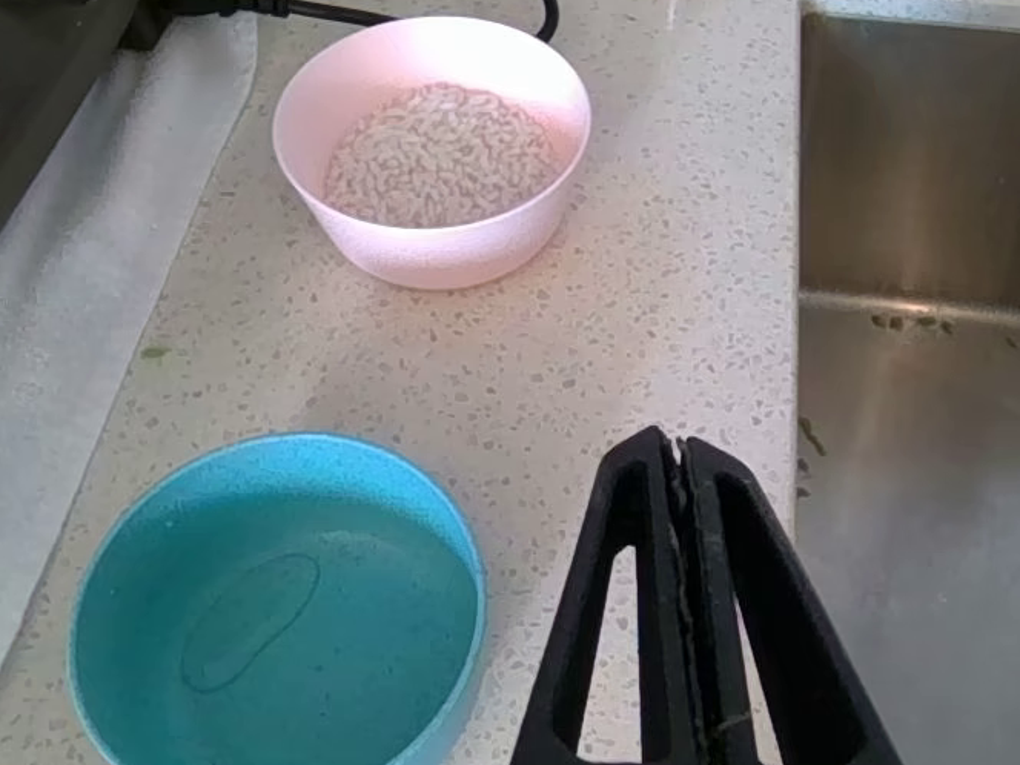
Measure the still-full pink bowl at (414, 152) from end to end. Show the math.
Actual size ≈ 12.6 cm
Opposite edges: (275, 152), (582, 152)
Size in pixels = 582 − 275 = 307 px
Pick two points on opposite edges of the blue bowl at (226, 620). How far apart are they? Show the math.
Actual size ≈ 11.7 cm
Opposite edges: (80, 596), (474, 663)
Size in pixels = √((474 − 80)² + (663 − 596)²) = 400 px
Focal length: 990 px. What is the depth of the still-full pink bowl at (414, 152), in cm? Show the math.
Depth = focal length × actual size / size in pixels = 990 × 12.6 / 307 = 40.6 cm
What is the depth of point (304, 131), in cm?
41.7
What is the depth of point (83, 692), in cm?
26.6
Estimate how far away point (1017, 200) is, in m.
0.501
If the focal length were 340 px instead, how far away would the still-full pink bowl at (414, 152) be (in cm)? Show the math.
Depth = focal length × actual size / size in pixels = 340 × 12.6 / 307 = 14.0 cm
